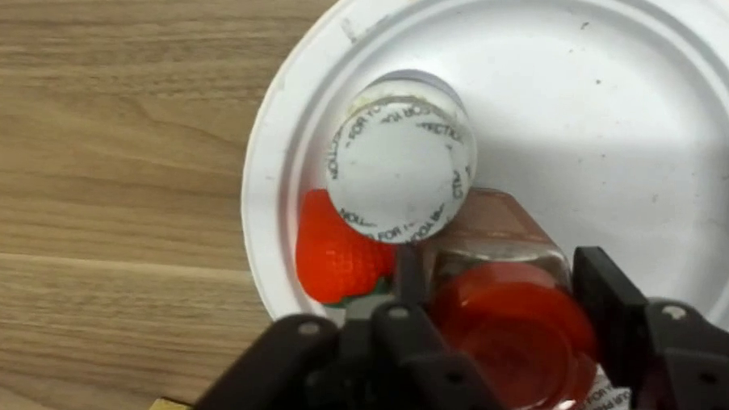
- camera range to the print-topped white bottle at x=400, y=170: 0.157 metres
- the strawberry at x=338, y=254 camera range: 0.208 metres
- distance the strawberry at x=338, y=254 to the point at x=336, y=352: 0.090 metres
